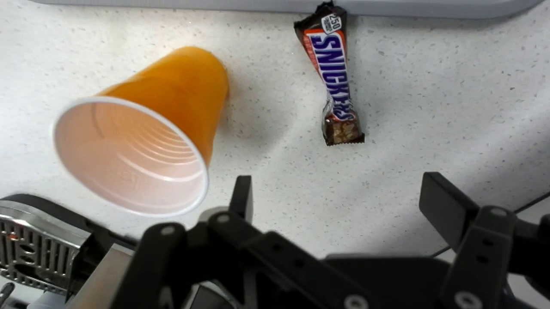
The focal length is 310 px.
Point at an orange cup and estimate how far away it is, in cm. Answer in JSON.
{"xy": [134, 132], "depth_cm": 23.0}
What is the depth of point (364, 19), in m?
0.229
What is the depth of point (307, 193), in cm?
34.8
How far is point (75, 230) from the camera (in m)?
0.404
